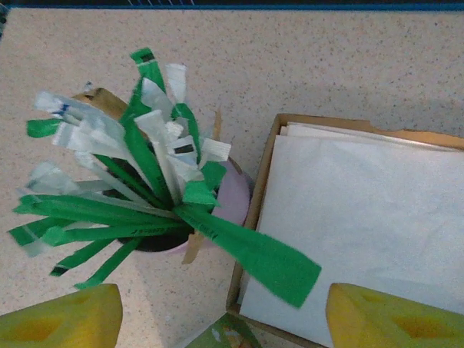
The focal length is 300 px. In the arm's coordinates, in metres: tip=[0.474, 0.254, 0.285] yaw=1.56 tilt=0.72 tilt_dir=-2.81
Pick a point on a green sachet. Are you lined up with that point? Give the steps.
Green sachet: pixel (278, 266)
Where the gripper would land if it went straight down: (289, 263)
Error right in the image ~ 0.017 m (measured parallel to the ground, though from here the point appears left of the landing spot)
Error up in the image ~ 0.010 m
Image right, in the arm's axes = (cos(yaw), sin(yaw)) = (cos(1.56), sin(1.56)) = (0.011, 1.000)
Image up, in the arm's axes = (-sin(yaw), cos(yaw)) = (-1.000, 0.011)
Move = error right * image right + error up * image up = 0.017 * (0.011, 1.000) + 0.010 * (-1.000, 0.011) = (-0.010, 0.017) m
Goal = tip + move = (0.474, 0.254) + (-0.010, 0.017) = (0.464, 0.271) m
Length of the move = sqrt((-0.010)**2 + 0.017**2) = 0.01972 m
Lined up (within 0.02 m)? 0.01972 < 0.02, so yes
